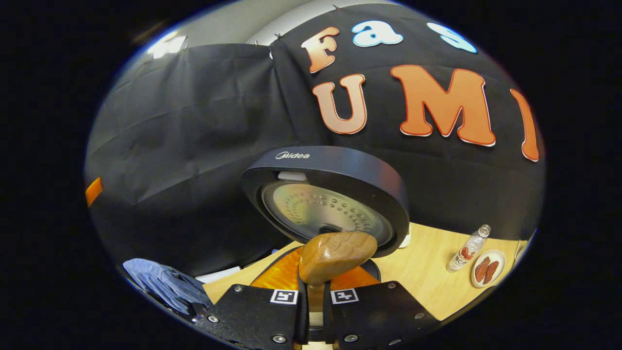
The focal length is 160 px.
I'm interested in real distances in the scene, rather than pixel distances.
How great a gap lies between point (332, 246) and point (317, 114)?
0.850 m

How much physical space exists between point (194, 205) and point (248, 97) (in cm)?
74.6

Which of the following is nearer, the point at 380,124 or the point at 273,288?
the point at 273,288

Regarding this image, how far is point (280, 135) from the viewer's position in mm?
874

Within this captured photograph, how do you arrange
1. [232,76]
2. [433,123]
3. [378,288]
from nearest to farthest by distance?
[378,288]
[433,123]
[232,76]

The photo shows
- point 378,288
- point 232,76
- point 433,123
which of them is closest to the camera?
point 378,288

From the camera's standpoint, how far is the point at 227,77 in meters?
0.627

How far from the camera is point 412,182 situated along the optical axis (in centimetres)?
54.1

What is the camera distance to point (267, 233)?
1.016 meters

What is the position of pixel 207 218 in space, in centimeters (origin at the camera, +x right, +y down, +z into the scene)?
(-57.9, 25.8, 69.8)

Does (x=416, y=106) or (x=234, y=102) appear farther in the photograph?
(x=234, y=102)

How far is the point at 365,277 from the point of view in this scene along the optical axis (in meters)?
0.079

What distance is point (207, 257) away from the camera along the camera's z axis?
60.4 cm

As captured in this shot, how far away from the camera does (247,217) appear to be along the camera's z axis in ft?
2.989

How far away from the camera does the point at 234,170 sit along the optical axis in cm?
80.5

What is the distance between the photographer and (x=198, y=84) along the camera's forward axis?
53.3 centimetres

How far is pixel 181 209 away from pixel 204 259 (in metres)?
0.327

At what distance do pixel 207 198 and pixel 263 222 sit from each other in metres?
0.434

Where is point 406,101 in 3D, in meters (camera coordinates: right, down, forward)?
(0.332, -0.305, 0.418)

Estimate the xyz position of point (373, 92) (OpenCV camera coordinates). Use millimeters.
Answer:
(237, -375, 485)

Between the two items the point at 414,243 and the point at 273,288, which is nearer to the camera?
the point at 273,288

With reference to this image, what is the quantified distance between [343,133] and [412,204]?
19.19 inches

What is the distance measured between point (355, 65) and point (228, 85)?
0.688 metres
